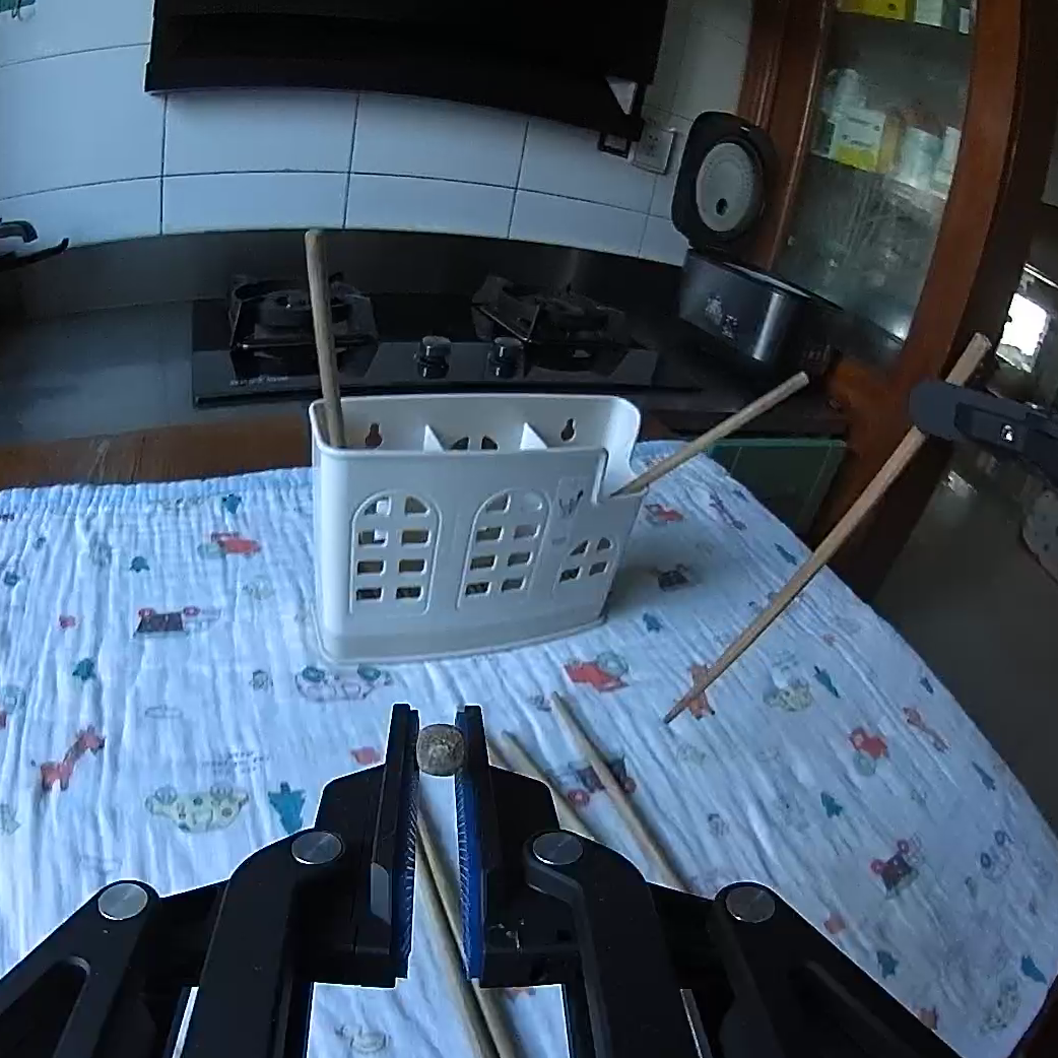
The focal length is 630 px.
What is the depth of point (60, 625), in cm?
36.0
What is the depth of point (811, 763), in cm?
34.2
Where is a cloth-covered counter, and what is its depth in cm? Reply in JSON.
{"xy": [47, 643], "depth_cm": 34.7}
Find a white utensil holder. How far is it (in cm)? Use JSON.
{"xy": [473, 531], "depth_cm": 33.1}
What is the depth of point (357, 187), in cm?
97.5
